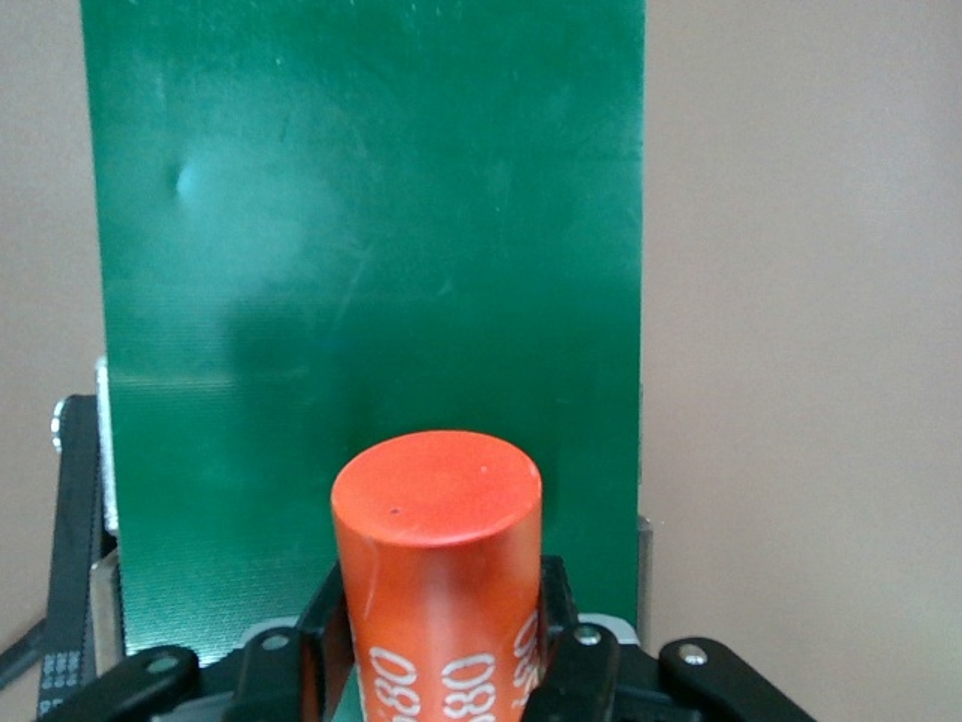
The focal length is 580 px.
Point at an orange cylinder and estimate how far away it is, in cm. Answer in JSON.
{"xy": [436, 507], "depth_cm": 11.5}
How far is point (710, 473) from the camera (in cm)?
26.5
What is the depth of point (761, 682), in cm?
10.0
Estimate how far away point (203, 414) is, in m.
0.155
